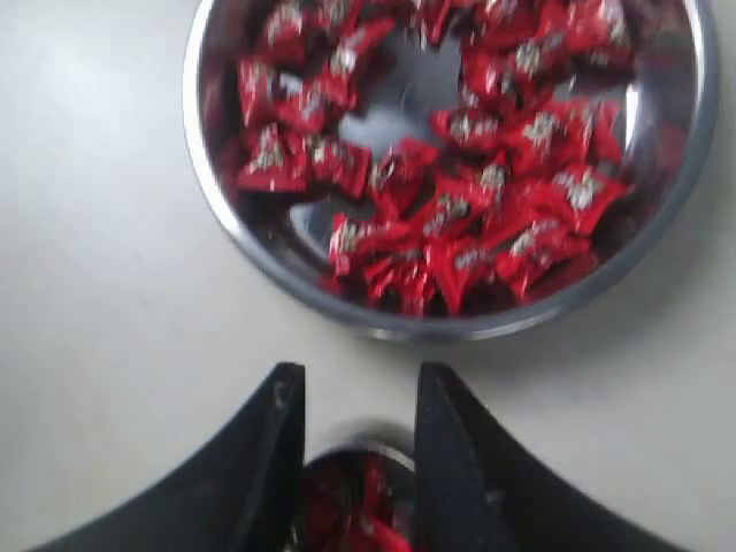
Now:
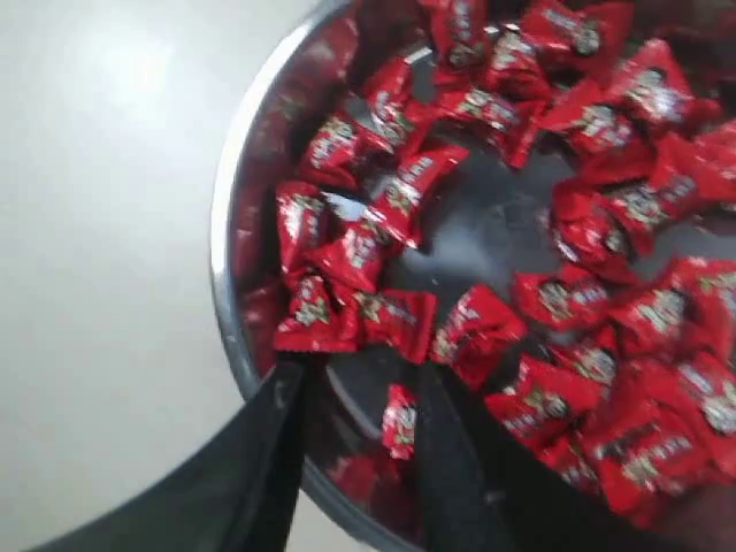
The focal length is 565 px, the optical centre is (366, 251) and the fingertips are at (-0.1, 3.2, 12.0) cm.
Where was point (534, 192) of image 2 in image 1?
[447, 61]
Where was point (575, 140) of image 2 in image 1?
[478, 13]
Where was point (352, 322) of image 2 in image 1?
[302, 163]
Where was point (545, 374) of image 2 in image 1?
[453, 187]
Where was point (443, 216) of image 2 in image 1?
[375, 83]
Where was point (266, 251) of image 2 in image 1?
[228, 117]
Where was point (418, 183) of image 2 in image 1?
[354, 52]
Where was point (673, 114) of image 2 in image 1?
out of view
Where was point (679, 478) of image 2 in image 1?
[546, 248]
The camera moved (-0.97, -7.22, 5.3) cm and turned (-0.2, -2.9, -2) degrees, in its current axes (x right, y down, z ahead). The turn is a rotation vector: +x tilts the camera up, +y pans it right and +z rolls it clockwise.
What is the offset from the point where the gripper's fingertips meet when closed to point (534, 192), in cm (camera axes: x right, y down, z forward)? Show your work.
Same point in image 1: (447, 61)
Lens distortion: small
Without the rotation = (447, 61) rotated by (0.2, 2.9, 2) degrees = (483, 61)
Shift in y = 61 - 192 = -131 px
Pixels from centre = 61 - 251 = -190 px
Depth = (focal length × move down - pixels from centre × move ahead) / shift = (565 × (-7.22) - (-190) × 5.3) / (-131) = (-4079.3 - (-1007)) / (-131) = -3072.3 / (-131) = 23.5 cm
Right of the camera = (x - centre x) × depth / focal length = (534 - 366) × 23.5 / 565 = 7.0 cm
Down from the camera = (y - centre y) × depth / focal length = (192 - 251) × 23.5 / 565 = -2.5 cm
From the fingertips = (right, down, depth) - fingertips = (7.0, -2.5, 23.5) - (-0.1, 3.2, 12.0) = (7.1, -5.7, 11.5) cm
Is that point where the fingertips would close? no
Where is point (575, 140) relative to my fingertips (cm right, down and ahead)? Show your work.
Same point in image 1: (478, 13)
Lens distortion: small
Without the rotation = (478, 13) rotated by (0.2, 2.9, 2) degrees = (517, 12)
Shift in y = 12 - 140 = -128 px
Pixels from centre = 12 - 251 = -239 px
Depth = (focal length × move down - pixels from centre × move ahead) / shift = (565 × (-7.22) - (-239) × 5.3) / (-128) = (-4079.3 - (-1266.7)) / (-128) = -2812.6 / (-128) = 22.0 cm
Right of the camera = (x - centre x) × depth / focal length = (575 - 366) × 22.0 / 565 = 8.1 cm
Down from the camera = (y - centre y) × depth / focal length = (140 - 251) × 22.0 / 565 = -4.3 cm
From the fingertips = (right, down, depth) - fingertips = (8.1, -4.3, 22.0) - (-0.1, 3.2, 12.0) = (8.2, -7.5, 10.0) cm
Is that point where the fingertips would close? no
